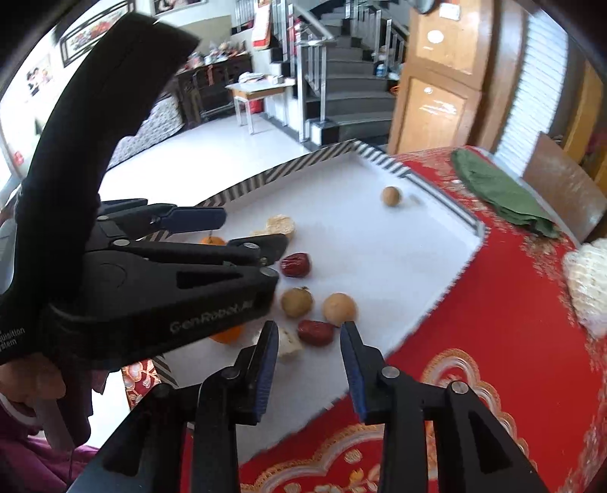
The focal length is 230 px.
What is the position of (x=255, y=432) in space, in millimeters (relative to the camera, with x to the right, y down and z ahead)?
(-36, 118, 137)

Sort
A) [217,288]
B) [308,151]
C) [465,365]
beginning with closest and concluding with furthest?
1. [217,288]
2. [465,365]
3. [308,151]

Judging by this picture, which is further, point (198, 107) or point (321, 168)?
point (198, 107)

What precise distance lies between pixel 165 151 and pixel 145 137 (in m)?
0.55

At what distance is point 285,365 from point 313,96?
222.5 cm

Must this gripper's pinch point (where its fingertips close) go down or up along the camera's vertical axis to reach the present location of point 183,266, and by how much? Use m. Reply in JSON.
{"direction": "up", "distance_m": 0.037}

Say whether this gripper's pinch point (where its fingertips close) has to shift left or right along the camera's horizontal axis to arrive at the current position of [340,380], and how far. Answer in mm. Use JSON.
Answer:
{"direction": "right", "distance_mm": 25}

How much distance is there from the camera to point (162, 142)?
2.21 metres

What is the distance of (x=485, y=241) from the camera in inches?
9.40

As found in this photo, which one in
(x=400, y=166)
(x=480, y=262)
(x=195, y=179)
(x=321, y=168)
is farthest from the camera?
(x=195, y=179)

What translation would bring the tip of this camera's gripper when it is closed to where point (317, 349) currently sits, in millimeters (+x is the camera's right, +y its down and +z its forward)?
(8, 25, 45)

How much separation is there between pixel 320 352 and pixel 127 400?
0.606 ft

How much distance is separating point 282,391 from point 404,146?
1.24 meters

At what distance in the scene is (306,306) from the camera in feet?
0.60

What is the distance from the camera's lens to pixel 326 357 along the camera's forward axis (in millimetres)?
170

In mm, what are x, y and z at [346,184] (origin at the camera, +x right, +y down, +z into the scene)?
(53, -109, 282)

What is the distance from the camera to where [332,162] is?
299mm

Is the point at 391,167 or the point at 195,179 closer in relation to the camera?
the point at 391,167

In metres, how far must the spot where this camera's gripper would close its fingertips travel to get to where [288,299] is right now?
0.06

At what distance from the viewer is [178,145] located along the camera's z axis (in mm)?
2091

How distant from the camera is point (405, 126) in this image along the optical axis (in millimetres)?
930

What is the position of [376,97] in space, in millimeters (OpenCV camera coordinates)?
(755, -1821, 1894)

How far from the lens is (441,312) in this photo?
0.19 m

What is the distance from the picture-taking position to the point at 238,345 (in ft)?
0.57

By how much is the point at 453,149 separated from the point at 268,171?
39.8 cm

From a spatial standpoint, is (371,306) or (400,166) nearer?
(371,306)

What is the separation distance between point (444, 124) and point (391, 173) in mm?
837
